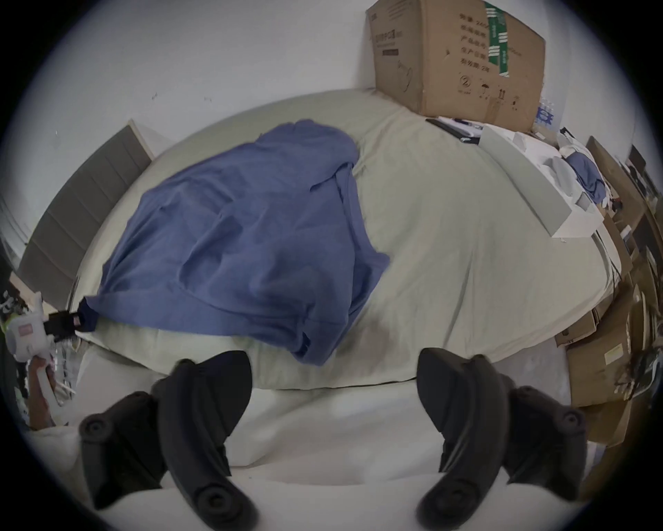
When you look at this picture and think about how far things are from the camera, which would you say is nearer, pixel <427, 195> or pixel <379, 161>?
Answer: Comparing pixel <427, 195> and pixel <379, 161>, the smaller distance from the camera belongs to pixel <427, 195>.
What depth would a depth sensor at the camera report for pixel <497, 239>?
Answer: Pixel <497, 239> is at a depth of 7.4 inches.
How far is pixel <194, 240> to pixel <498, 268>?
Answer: The vector from pixel <194, 240> to pixel <498, 268> has a length of 15.3 inches.
